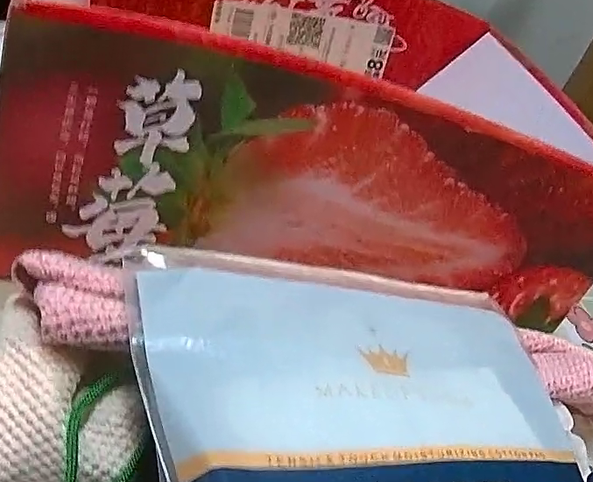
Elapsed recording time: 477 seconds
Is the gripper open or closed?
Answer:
No gripper can be clearly seen in this photo, so it isn't possible to tell.
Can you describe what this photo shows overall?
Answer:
A cluttered group of items fills the view, with a large red box printed with a cut strawberry and Chinese characters at the back. In front of it is a clear-wrapped light blue package with a gold crown, along with pink and cream knitted fabric. A white label with a barcode and a square code is visible near the top.
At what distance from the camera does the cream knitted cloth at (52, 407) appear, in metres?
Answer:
0.192
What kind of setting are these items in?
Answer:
They are crowded together in a cluttered pile, and the surface beneath them can't be made out.
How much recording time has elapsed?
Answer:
The elapsed recording time is 477 seconds.
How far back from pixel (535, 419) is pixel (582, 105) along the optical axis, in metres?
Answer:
0.561
